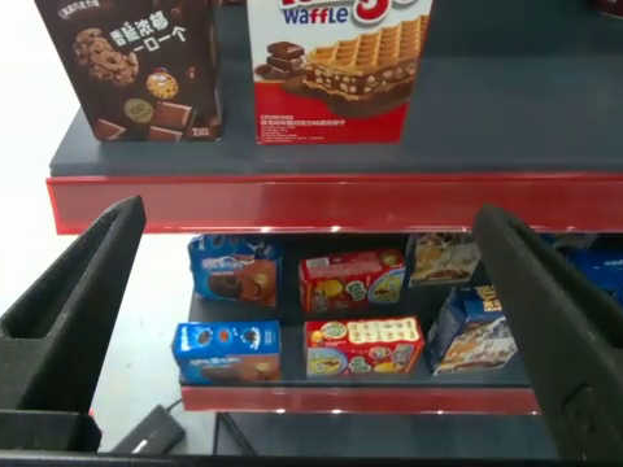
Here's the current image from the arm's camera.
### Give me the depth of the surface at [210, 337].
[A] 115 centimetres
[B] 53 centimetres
B

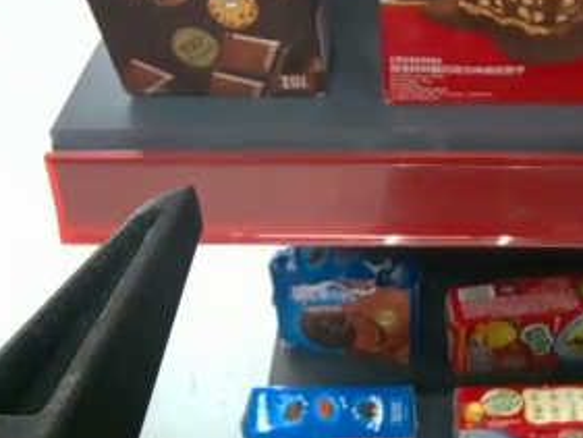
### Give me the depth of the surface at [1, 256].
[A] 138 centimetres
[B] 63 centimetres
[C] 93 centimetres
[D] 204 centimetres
A

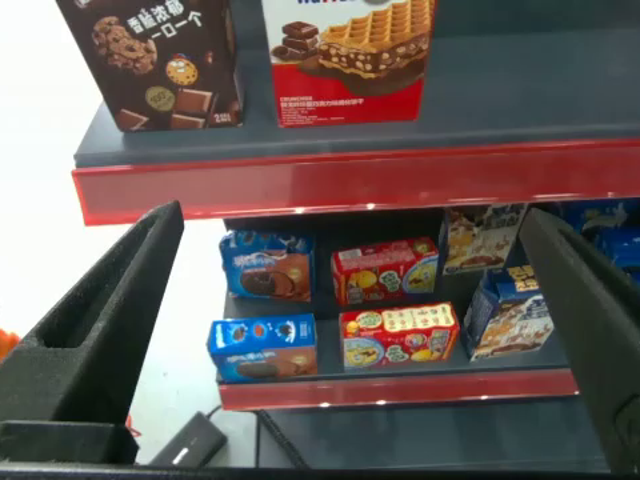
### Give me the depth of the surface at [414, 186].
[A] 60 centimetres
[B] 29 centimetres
B

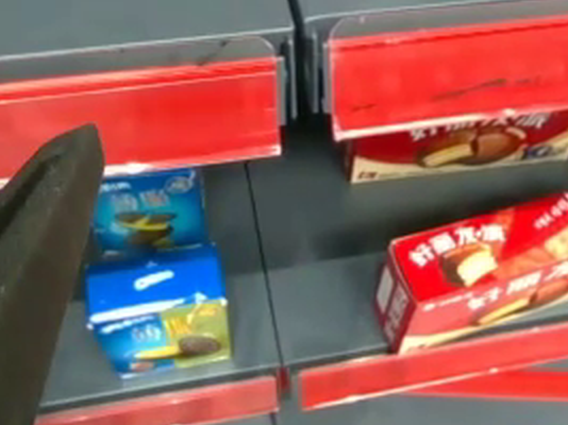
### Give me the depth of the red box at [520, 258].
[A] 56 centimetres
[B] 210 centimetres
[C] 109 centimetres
A

